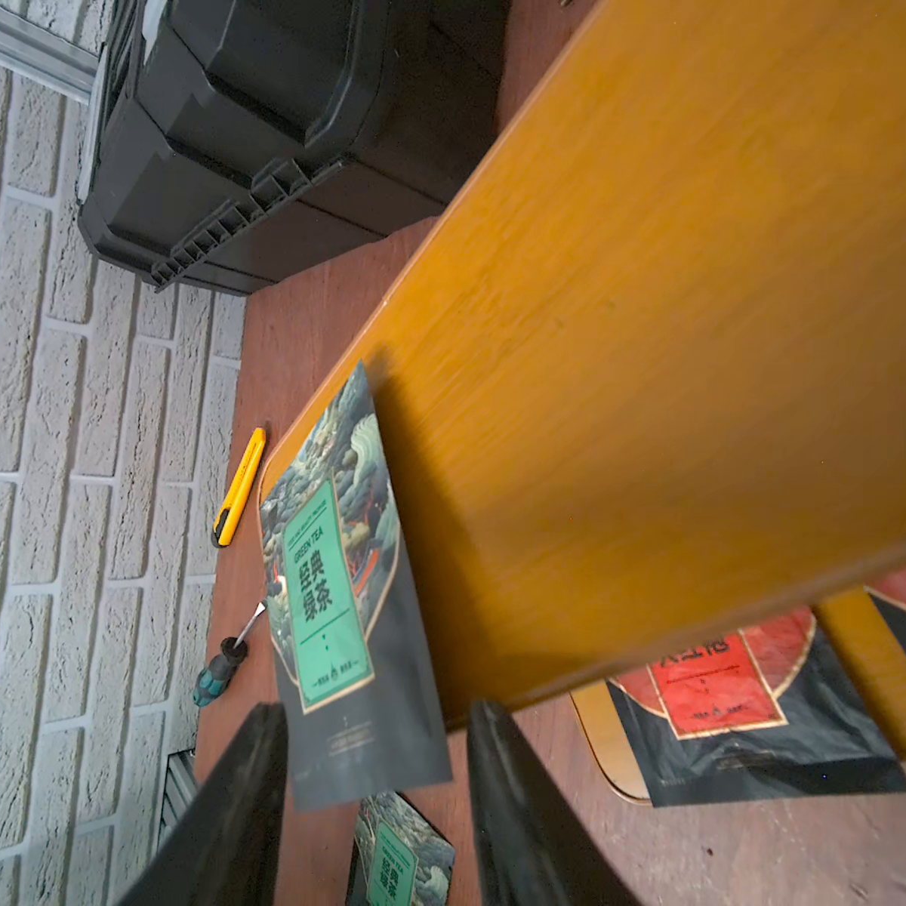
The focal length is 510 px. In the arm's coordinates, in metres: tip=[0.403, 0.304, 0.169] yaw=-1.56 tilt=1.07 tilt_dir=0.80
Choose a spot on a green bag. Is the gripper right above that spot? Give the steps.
Green bag: pixel (330, 596)
Going straight down, the gripper lands at: (407, 728)
Error right in the image ~ -0.031 m
Error up in the image ~ 0.021 m
Image right, in the arm's axes = (cos(yaw), sin(yaw)) = (cos(-1.56), sin(-1.56)) = (0.011, -1.000)
Image up, in the arm's axes = (-sin(yaw), cos(yaw)) = (1.000, 0.011)
Move = error right * image right + error up * image up = -0.031 * (0.011, -1.000) + 0.021 * (1.000, 0.011) = (0.021, 0.031) m
Target = tip + move = (0.403, 0.304) + (0.021, 0.031) = (0.424, 0.335) m
Distance to move = sqrt(0.021**2 + 0.031**2) = 0.037 m
Lined up (within 0.02 m)? 0.037 >= 0.02, so no
